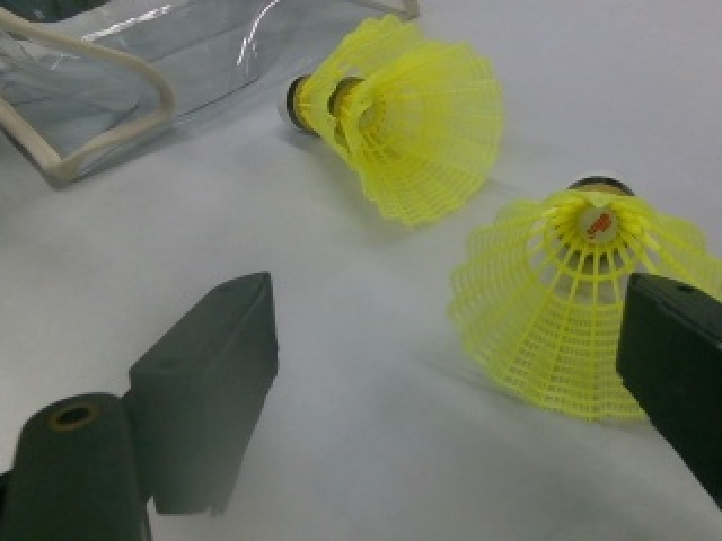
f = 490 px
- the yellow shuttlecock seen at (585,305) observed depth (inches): 6
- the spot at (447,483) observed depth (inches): 5
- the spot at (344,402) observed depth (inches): 6
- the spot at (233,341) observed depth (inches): 3
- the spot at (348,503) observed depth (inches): 5
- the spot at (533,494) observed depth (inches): 5
